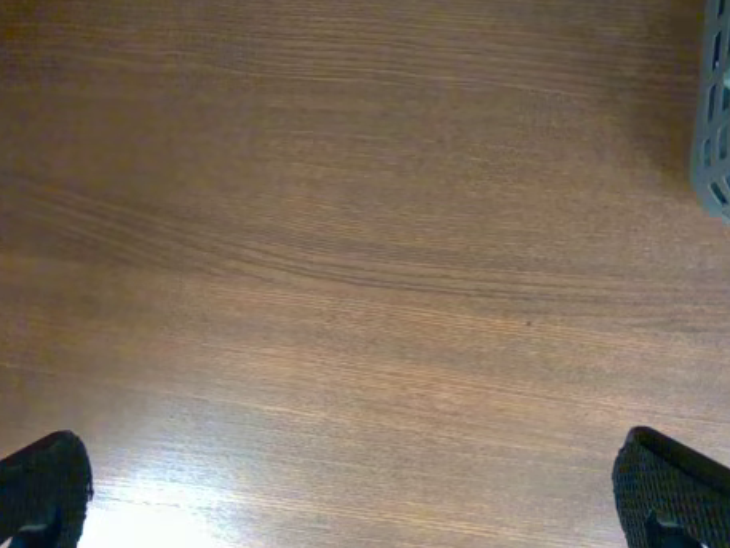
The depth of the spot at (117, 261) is 44.3 cm.
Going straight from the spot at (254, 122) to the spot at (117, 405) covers 26.5 cm.
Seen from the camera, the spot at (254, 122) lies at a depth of 43.3 cm.
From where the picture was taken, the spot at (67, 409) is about 44.4 cm away.
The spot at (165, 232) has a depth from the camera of 43.9 cm.
